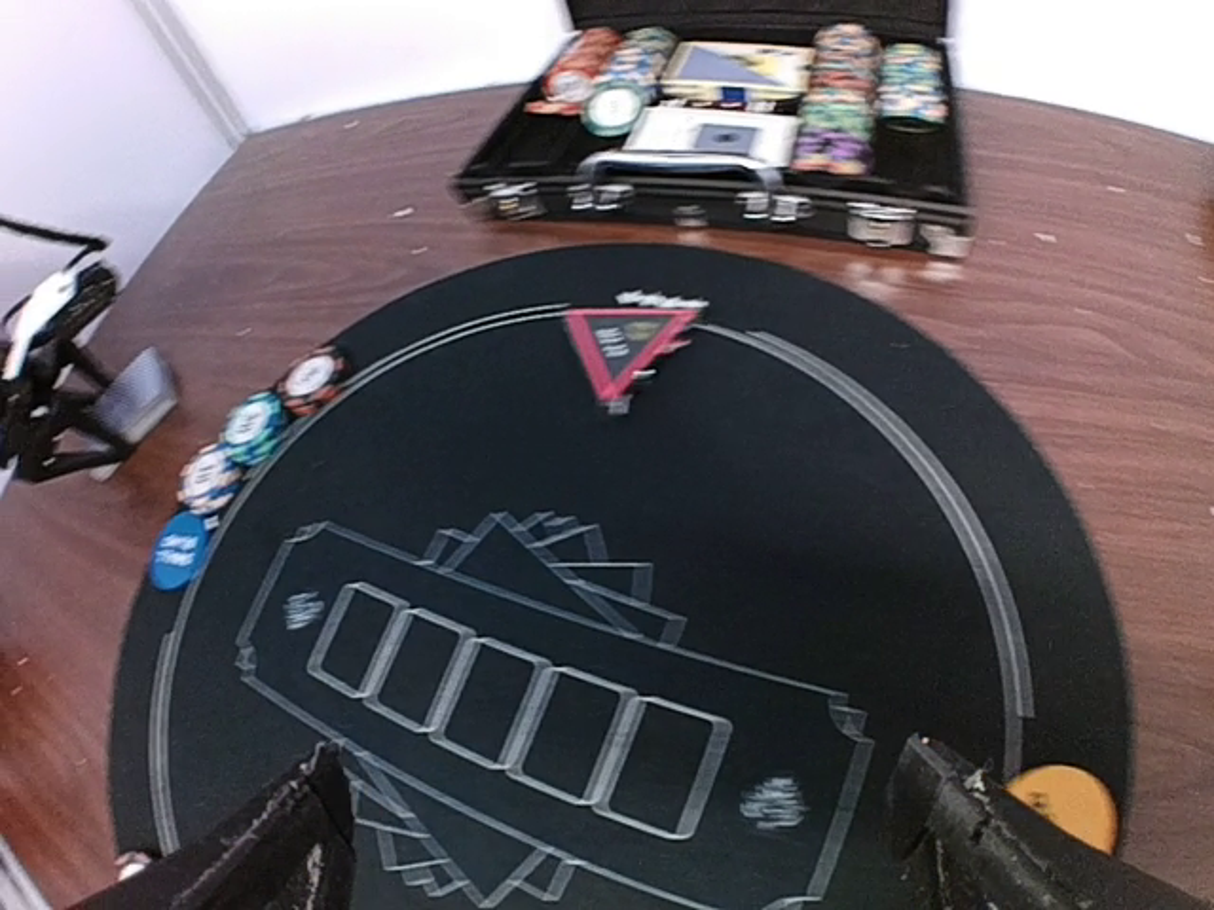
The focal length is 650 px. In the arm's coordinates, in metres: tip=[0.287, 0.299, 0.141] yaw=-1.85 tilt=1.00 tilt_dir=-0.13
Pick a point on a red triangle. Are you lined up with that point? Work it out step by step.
Red triangle: pixel (613, 364)
Where the gripper would land if it went straight down: (714, 802)
Gap right in the picture: about -0.030 m
Gap up in the picture: about 0.183 m
Picture right, in the arm's axes = (cos(yaw), sin(yaw)) = (cos(-1.85), sin(-1.85)) = (-0.276, -0.961)
Picture up, in the arm's axes = (-sin(yaw), cos(yaw)) = (0.961, -0.276)
Move = gap right * picture right + gap up * picture up = -0.030 * (-0.276, -0.961) + 0.183 * (0.961, -0.276) = (0.184, -0.022) m
New position = tip + move = (0.287, 0.299) + (0.184, -0.022) = (0.471, 0.277) m
Length of the move = sqrt(0.184^2 + (-0.022)^2) = 0.185 m
Lined up (within 0.02 m)? 0.185 >= 0.02, so no
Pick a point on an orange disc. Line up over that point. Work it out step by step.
Orange disc: pixel (1059, 791)
Where the gripper would land if it went straight down: (714, 802)
Gap right in the picture: about 0.122 m
Gap up in the picture: about -0.017 m
Picture right, in the arm's axes = (cos(yaw), sin(yaw)) = (cos(-1.85), sin(-1.85)) = (-0.276, -0.961)
Picture up, in the arm's axes = (-sin(yaw), cos(yaw)) = (0.961, -0.276)
Move = gap right * picture right + gap up * picture up = 0.122 * (-0.276, -0.961) + (-0.017) * (0.961, -0.276) = (-0.050, -0.113) m
New position = tip + move = (0.287, 0.299) + (-0.050, -0.113) = (0.237, 0.186) m
Length of the move = sqrt((-0.050)^2 + (-0.113)^2) = 0.124 m
Lined up to begin with (within 0.02 m)? 0.124 >= 0.02, so no
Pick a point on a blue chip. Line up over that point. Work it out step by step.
Blue chip: pixel (179, 554)
Where the gripper would land if it went straight down: (714, 802)
Gap right in the picture: about -0.284 m
Gap up in the picture: about 0.112 m
Picture right, in the arm's axes = (cos(yaw), sin(yaw)) = (cos(-1.85), sin(-1.85)) = (-0.276, -0.961)
Picture up, in the arm's axes = (-sin(yaw), cos(yaw)) = (0.961, -0.276)
Move = gap right * picture right + gap up * picture up = -0.284 * (-0.276, -0.961) + 0.112 * (0.961, -0.276) = (0.186, 0.242) m
New position = tip + move = (0.287, 0.299) + (0.186, 0.242) = (0.473, 0.541) m
Length of the move = sqrt(0.186^2 + 0.242^2) = 0.305 m
Lined up to begin with (within 0.02 m)? 0.305 >= 0.02, so no
